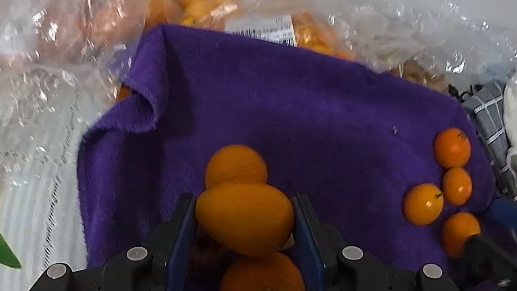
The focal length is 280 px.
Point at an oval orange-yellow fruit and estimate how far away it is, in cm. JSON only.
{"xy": [249, 219], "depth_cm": 10.2}
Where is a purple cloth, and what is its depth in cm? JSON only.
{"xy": [342, 133], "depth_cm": 21.0}
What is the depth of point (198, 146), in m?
0.17
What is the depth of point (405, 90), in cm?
22.9
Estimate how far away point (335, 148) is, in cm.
19.9
